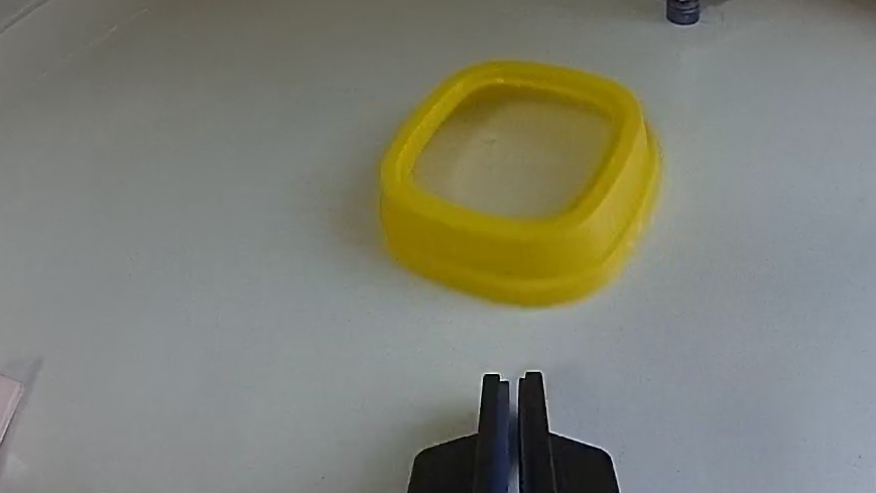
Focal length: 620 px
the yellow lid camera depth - 142 mm
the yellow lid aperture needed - 71 mm
